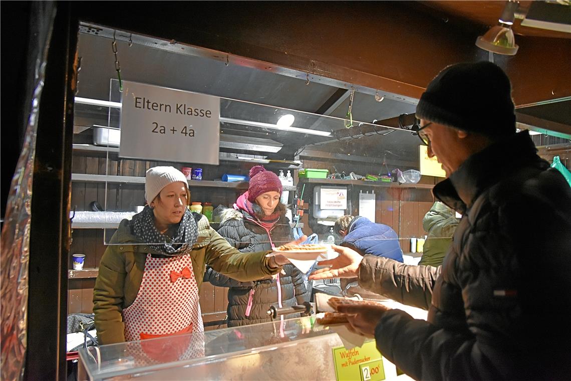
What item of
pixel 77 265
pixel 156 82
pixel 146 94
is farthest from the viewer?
pixel 77 265

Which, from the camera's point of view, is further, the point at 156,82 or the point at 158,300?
the point at 156,82

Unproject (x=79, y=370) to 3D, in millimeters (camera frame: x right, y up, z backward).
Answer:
(-502, -437, -899)

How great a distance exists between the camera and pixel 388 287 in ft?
3.53

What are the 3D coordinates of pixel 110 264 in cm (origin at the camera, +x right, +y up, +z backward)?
(-62, -26, -131)

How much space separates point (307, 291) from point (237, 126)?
1.38 metres

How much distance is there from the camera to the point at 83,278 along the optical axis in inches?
120

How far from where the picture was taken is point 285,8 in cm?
123

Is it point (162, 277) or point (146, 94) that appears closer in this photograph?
point (146, 94)

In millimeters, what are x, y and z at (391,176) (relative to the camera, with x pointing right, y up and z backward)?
(501, 67, -1739)

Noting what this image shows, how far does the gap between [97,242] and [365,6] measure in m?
2.74

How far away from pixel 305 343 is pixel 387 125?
1286mm

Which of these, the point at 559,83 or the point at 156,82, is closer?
the point at 559,83

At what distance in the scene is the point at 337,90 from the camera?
110 inches

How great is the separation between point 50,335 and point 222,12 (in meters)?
0.96

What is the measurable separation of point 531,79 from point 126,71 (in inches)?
87.5

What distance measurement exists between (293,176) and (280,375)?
695mm

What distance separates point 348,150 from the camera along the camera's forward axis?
63.7 inches

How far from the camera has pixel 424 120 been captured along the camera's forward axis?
87 cm

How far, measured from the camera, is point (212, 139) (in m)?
1.15

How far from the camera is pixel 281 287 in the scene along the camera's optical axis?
6.40ft

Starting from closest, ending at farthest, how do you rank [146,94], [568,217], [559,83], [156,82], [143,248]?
1. [568,217]
2. [146,94]
3. [143,248]
4. [559,83]
5. [156,82]

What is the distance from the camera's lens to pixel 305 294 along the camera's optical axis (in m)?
2.15
